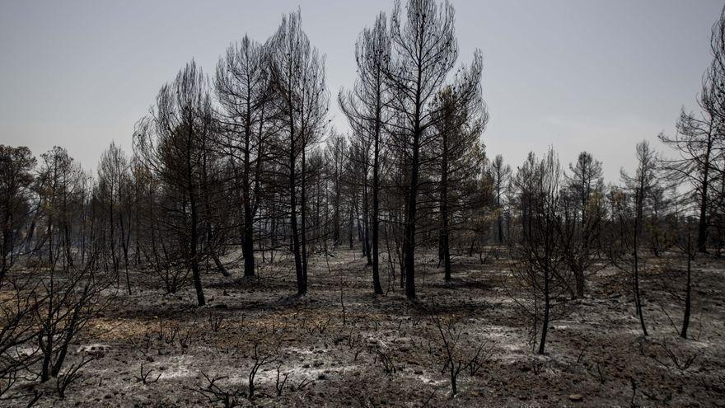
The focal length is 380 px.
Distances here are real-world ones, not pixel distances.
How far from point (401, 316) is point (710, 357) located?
255 inches

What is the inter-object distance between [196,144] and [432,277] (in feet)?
41.7

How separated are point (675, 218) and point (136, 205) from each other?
3009 centimetres

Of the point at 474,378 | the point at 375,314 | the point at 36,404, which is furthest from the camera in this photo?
the point at 375,314

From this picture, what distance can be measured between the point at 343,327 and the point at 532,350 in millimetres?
4053

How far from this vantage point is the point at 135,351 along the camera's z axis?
693cm

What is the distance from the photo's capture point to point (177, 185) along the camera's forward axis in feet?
36.8

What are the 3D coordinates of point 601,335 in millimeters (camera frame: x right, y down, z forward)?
(5484, 3002, 8609)

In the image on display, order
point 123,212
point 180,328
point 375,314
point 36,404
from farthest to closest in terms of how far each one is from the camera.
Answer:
point 123,212 > point 375,314 > point 180,328 > point 36,404

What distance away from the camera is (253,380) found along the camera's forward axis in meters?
5.57

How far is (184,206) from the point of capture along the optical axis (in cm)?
1177

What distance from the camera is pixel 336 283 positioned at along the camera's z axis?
678 inches

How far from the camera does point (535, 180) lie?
27531 millimetres

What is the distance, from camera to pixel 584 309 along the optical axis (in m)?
10.9

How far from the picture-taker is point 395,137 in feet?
40.7

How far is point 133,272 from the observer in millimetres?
20453

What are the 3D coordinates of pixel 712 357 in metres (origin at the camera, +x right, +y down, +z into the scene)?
(6.76, 2.96, 7.26)

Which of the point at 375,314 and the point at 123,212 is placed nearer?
the point at 375,314

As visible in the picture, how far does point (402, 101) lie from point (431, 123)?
122cm

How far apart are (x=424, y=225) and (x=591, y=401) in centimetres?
776

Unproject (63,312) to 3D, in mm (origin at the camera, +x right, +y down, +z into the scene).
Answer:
(-8064, 2928, 10117)

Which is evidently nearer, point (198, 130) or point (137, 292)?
point (198, 130)

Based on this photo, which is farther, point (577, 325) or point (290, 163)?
point (290, 163)
